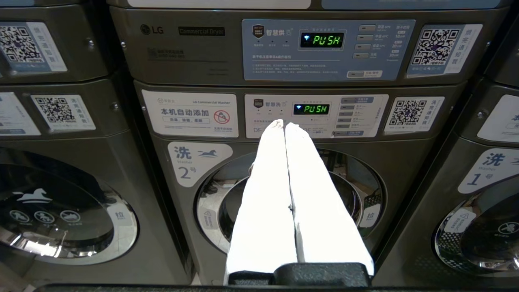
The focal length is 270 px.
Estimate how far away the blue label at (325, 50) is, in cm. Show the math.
True size ~ 27.8 cm
Edge pixels: (243, 50), (405, 50)
Size in the image = 405 - 243 = 162 px
Depth = focal length * true size / size in the image = 270 * 27.8 / 162 = 46.3 cm
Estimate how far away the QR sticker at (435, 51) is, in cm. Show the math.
True size ~ 6.3 cm
Edge pixels: (435, 65), (436, 29)
Size in the image = sqrt((436 - 435)**2 + (65 - 29)**2) = 36 px
Depth = focal length * true size / size in the image = 270 * 6.3 / 36 = 47.2 cm
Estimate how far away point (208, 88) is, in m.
0.504
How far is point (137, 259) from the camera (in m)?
0.947
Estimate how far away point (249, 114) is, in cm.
53.9
